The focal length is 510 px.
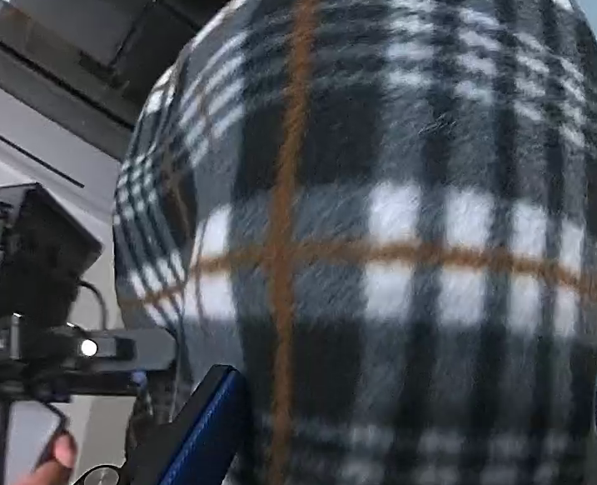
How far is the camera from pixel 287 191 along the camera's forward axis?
0.11 m

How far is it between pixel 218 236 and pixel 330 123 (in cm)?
3.9

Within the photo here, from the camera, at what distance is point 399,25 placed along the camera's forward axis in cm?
11.0

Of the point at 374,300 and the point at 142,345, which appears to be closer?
the point at 374,300

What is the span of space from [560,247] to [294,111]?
6.7cm

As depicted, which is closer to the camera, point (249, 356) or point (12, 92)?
point (249, 356)

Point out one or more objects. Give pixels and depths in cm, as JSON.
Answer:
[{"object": "large plaid fleece garment", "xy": [402, 255], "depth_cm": 9.9}]

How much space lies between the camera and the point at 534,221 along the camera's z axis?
0.10m

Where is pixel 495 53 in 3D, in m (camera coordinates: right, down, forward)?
(0.045, -0.045, 0.109)

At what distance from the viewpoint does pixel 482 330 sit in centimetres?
9.6

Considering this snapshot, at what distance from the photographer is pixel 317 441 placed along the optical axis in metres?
0.10

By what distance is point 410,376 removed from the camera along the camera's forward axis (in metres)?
0.10

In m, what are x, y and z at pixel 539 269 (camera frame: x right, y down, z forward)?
(0.050, 0.006, 0.100)

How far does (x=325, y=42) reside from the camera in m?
0.11

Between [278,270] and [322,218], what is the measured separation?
0.048 ft

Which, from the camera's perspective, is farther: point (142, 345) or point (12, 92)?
point (12, 92)

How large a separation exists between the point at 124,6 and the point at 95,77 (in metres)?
0.62

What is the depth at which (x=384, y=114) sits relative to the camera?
0.10 m
